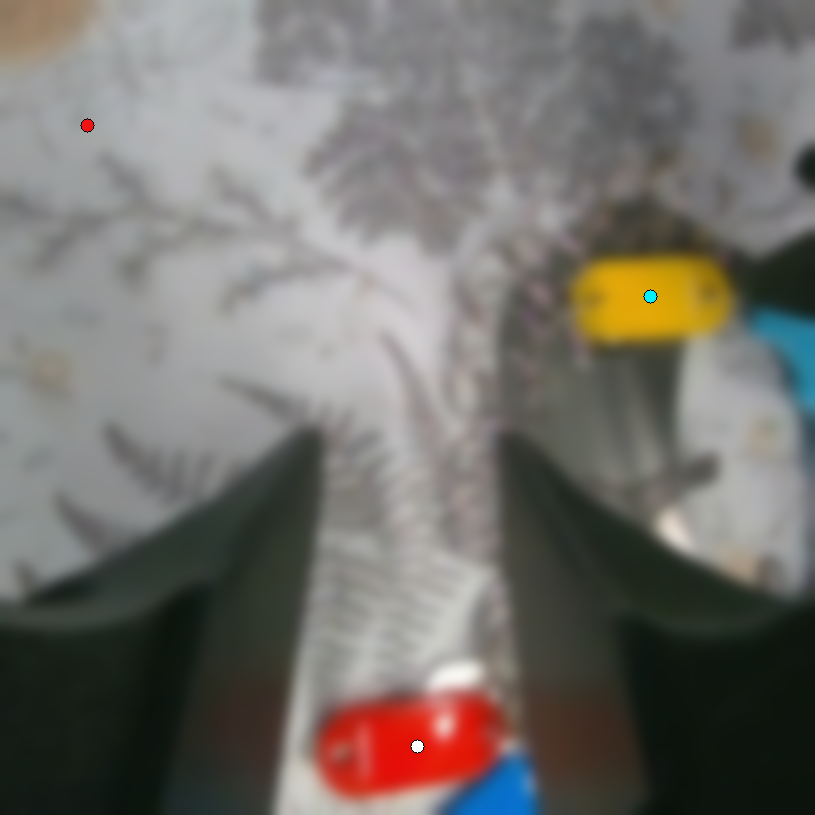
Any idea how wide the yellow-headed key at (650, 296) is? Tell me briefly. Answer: Best guess: 0.9 inches.
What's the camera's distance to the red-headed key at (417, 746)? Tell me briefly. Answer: Approximately 7.6 inches.
